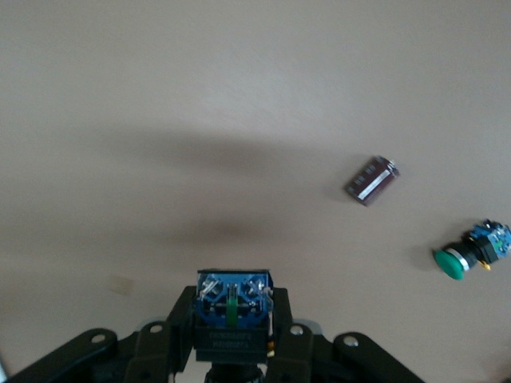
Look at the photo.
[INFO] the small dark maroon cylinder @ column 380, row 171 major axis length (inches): 2.2
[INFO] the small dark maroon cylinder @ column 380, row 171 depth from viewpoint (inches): 12.9
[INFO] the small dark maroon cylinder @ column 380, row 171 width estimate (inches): 1.2
